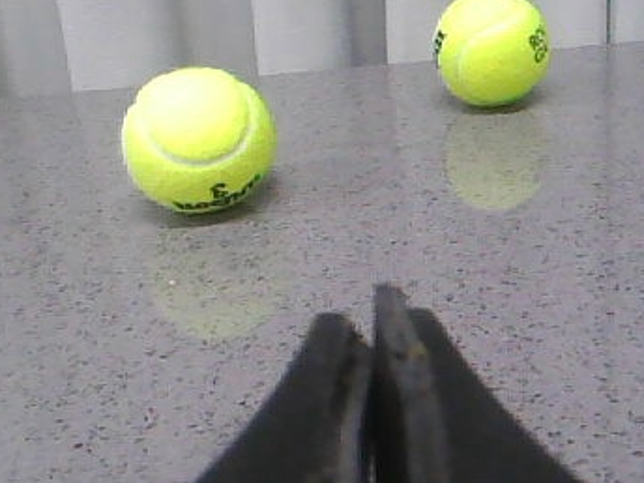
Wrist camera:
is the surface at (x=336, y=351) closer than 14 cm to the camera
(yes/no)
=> yes
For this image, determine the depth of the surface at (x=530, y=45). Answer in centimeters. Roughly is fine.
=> about 51 cm
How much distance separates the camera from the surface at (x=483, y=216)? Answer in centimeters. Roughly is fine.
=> about 41 cm
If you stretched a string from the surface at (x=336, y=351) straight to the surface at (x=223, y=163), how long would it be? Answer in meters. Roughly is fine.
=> about 0.32 m
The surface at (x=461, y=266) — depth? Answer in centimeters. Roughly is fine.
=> about 36 cm
